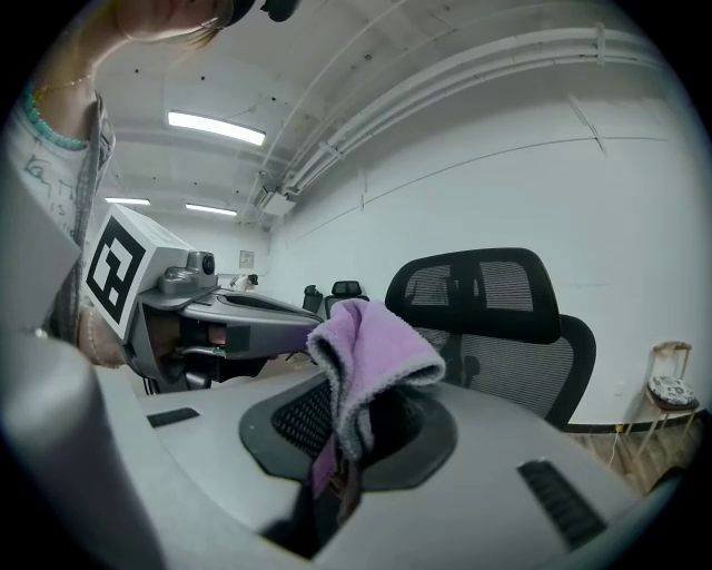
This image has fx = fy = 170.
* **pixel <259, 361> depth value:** 12.2 cm.
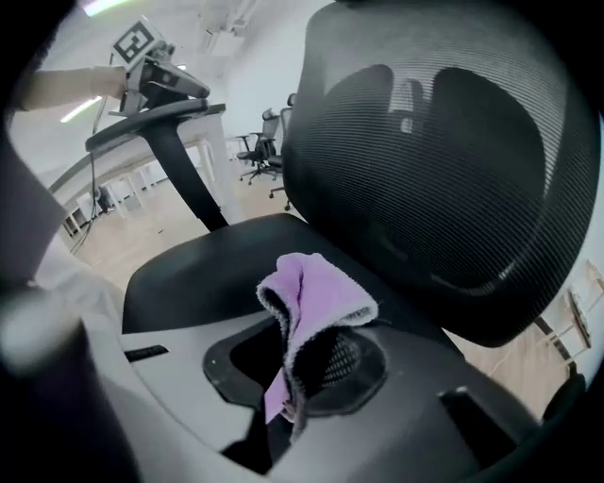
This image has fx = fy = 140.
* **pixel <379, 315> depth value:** 17.5 cm.
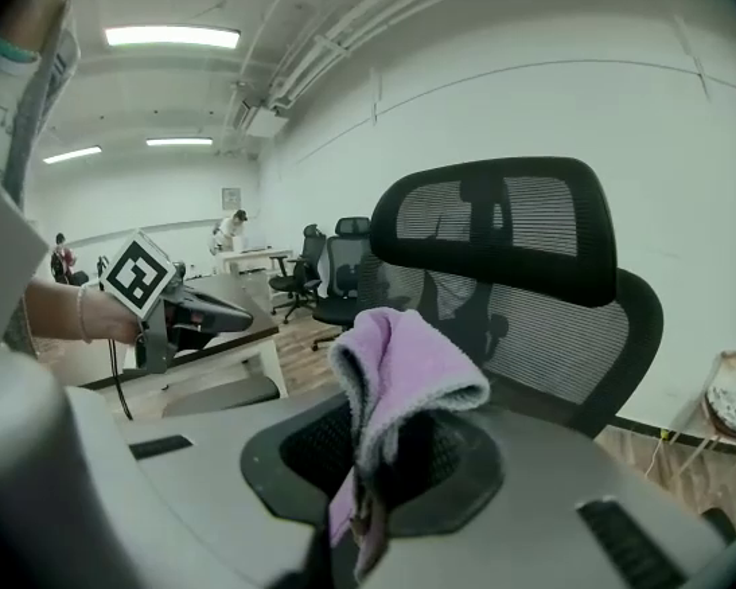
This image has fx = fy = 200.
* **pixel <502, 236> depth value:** 22.6 cm.
